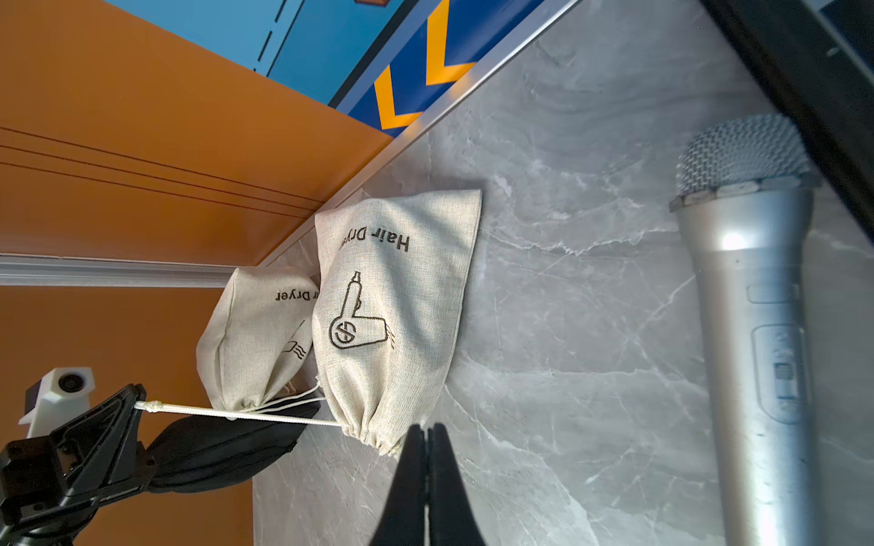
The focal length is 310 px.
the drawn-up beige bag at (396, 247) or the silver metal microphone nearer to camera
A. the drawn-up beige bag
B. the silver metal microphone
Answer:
B
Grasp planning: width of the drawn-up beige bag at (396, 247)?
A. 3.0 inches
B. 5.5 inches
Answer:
B
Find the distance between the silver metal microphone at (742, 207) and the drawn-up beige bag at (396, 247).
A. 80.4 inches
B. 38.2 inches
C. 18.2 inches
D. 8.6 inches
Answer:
D
